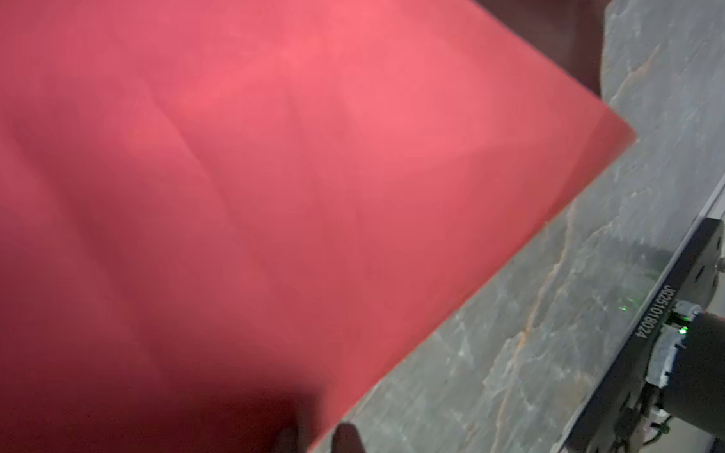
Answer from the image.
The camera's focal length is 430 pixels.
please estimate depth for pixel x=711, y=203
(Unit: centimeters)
approximately 33.7 cm

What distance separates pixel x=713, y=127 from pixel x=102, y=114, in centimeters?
approximately 34.6 cm

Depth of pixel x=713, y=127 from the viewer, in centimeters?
approximately 29.2 cm

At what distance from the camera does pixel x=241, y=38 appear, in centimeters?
approximately 5.7 cm

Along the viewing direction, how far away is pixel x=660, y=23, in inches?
approximately 7.7 in

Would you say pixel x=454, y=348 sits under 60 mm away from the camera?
no

